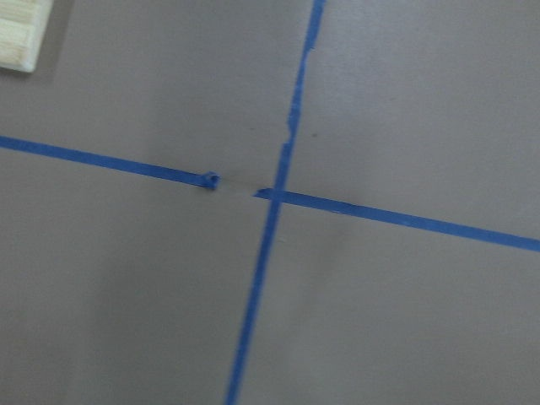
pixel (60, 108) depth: 0.33 metres
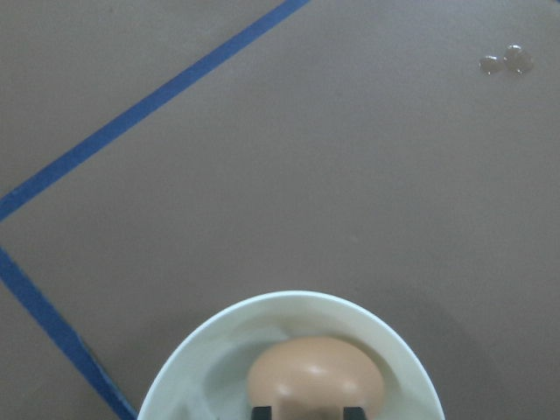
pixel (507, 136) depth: 0.25 metres
